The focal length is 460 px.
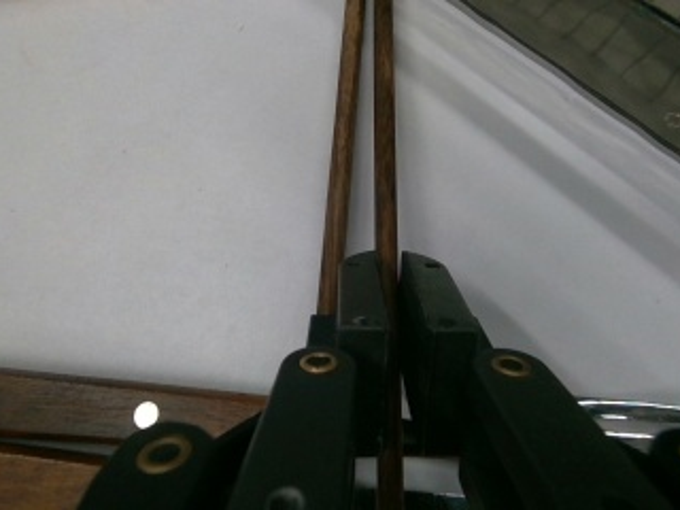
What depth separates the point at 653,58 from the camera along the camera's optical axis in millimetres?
127

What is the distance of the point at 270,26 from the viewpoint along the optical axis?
155mm

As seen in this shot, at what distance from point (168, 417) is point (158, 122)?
0.090 meters

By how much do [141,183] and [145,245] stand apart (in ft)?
0.067

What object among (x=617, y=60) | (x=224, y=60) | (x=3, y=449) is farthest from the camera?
(x=224, y=60)

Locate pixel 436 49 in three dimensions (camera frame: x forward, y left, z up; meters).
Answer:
(0.147, -0.031, 0.065)

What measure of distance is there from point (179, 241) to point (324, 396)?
8.5 cm

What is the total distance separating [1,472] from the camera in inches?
4.07

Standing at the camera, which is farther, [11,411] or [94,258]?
[94,258]

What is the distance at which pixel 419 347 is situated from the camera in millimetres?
77

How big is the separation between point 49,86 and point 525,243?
0.159m

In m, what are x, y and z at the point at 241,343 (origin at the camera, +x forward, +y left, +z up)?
(0.120, 0.026, -0.023)

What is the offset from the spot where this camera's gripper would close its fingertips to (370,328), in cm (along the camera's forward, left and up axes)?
(-3.9, 0.4, -0.5)

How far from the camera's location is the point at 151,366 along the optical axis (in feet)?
0.392

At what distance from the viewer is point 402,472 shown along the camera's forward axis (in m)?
0.081

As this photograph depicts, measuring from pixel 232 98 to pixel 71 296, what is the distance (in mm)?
75

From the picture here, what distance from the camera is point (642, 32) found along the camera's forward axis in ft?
0.424

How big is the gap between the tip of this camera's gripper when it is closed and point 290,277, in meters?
0.026

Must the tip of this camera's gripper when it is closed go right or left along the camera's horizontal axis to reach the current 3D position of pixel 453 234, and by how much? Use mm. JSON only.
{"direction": "right", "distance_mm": 22}

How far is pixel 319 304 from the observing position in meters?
0.119

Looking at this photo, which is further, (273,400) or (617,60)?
(617,60)

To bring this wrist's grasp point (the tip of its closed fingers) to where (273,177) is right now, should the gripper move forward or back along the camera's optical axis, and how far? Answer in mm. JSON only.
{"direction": "forward", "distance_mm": 23}

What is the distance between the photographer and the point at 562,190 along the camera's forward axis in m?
0.128

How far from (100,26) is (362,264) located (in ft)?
0.450

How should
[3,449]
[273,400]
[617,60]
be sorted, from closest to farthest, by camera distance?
1. [273,400]
2. [3,449]
3. [617,60]

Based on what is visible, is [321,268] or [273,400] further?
[321,268]

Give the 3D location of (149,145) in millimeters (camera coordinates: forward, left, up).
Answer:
(142, 59, 34)
